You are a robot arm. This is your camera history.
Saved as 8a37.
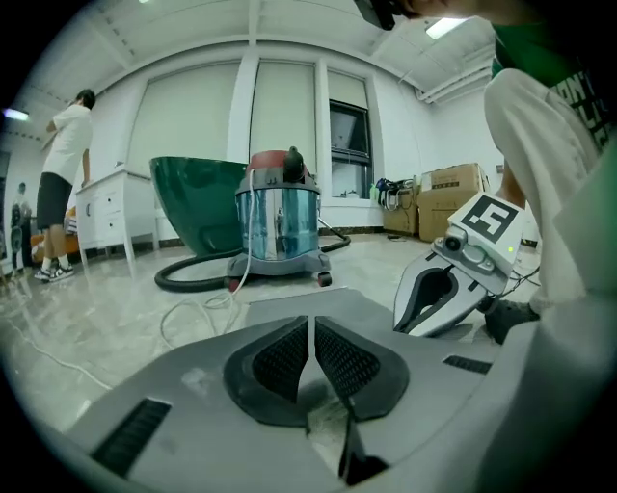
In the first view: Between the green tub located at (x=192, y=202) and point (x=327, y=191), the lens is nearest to the green tub located at (x=192, y=202).
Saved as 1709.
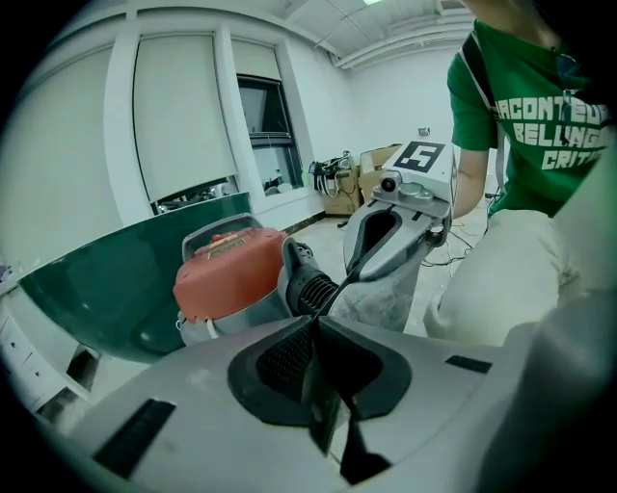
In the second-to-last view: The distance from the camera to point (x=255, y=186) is 40.1 centimeters.
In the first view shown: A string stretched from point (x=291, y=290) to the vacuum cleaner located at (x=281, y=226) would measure 20.1 centimeters.
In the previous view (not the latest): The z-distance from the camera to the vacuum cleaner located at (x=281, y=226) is 43.4 centimeters.
